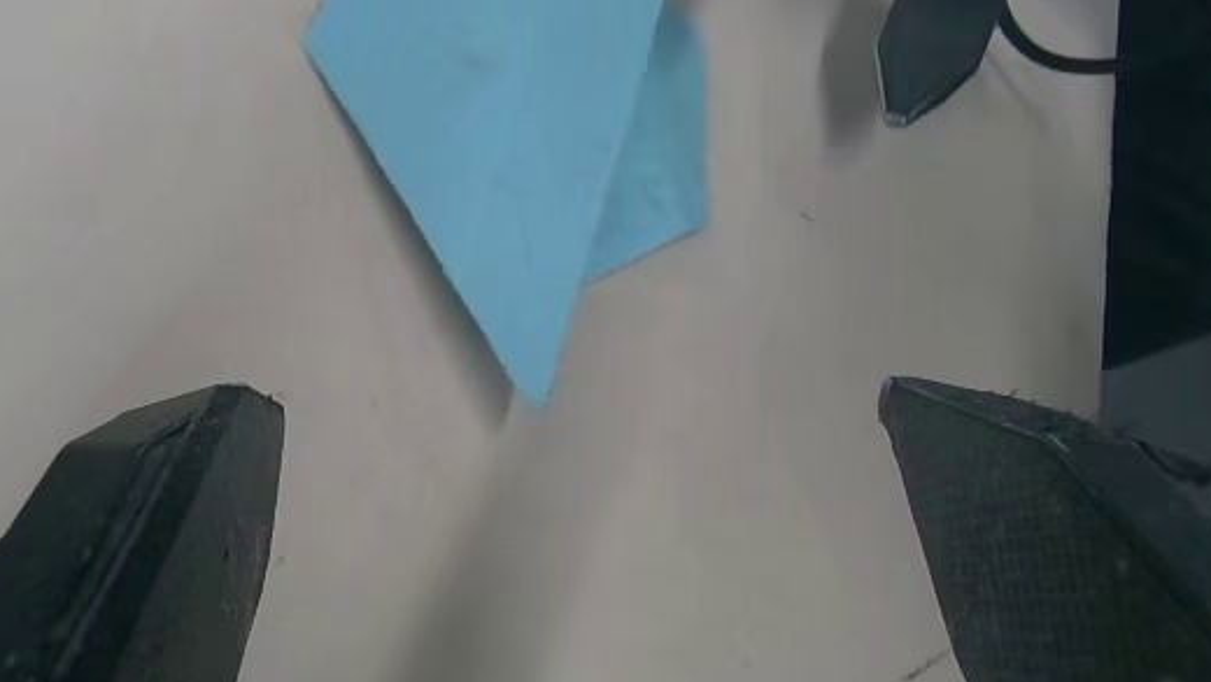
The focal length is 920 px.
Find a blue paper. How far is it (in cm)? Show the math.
Pixel: (480, 43)
Edges: (307, 53), (616, 164)
Size in pixels = sqrt((616 - 307)^2 + (164 - 53)^2) = 328 px
Actual size ≈ 7.4 cm
Depth = focal length * actual size / size in pixels = 920 * 7.4 / 328 = 20.8 cm
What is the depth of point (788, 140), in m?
0.256
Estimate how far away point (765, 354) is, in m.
0.220
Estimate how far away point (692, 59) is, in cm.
25.3
